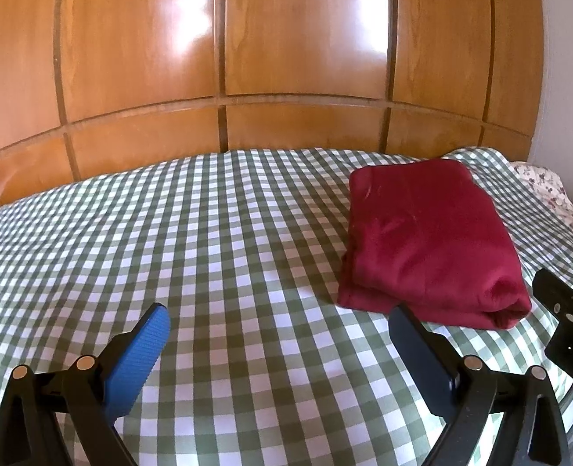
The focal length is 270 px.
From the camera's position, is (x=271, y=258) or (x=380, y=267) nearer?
(x=380, y=267)

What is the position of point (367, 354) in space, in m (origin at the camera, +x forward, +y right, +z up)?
(0.199, 0.066, -0.098)

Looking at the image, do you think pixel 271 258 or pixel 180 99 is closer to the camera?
pixel 271 258

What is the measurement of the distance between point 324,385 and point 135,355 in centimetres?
14.8

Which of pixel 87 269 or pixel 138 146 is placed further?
pixel 138 146

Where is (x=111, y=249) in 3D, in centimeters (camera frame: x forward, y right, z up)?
(31.4, -23.7, -2.2)

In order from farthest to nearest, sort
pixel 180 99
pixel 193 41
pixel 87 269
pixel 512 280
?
pixel 180 99 → pixel 193 41 → pixel 87 269 → pixel 512 280

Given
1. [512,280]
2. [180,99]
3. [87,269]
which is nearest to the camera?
[512,280]

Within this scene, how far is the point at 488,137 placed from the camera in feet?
2.210

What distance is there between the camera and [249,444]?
0.137 m

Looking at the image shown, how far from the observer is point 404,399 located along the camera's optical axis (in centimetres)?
16.3

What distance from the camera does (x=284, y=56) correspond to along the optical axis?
485 millimetres

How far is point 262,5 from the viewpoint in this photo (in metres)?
0.412

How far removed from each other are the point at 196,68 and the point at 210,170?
0.226 m

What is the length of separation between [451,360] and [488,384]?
0.053ft

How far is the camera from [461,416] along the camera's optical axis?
45 mm

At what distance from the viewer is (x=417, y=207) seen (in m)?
0.262

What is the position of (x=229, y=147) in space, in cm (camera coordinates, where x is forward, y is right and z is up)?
(57.3, -12.5, 18.9)

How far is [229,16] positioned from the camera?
414mm

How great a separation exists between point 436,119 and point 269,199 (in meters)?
0.551

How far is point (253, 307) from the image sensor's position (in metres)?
0.243

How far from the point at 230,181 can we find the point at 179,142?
0.196m

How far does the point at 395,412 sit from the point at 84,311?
306 millimetres
